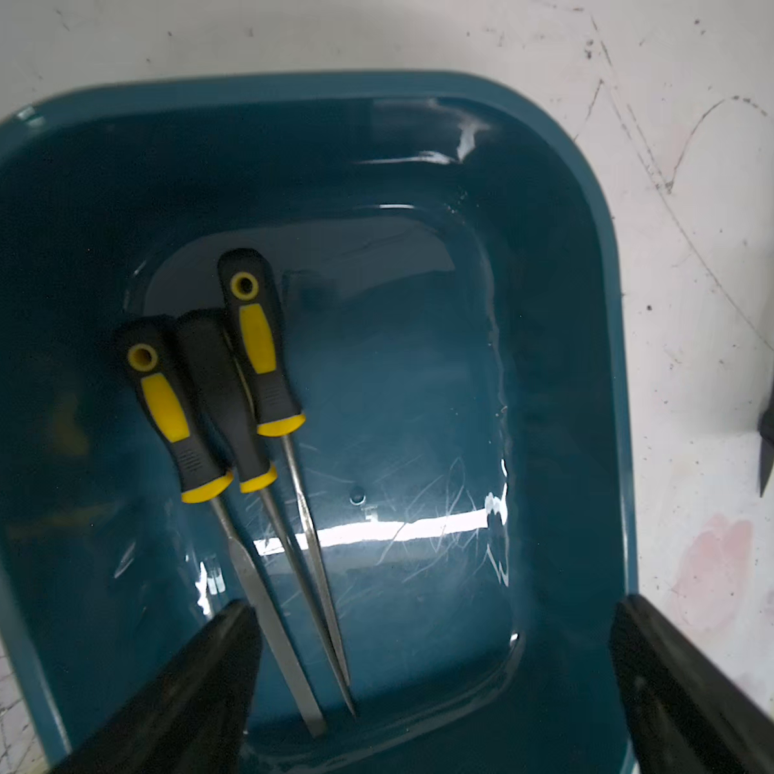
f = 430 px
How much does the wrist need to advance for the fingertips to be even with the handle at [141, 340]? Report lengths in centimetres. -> 6.7
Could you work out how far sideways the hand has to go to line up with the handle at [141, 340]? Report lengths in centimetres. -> 9.5 left
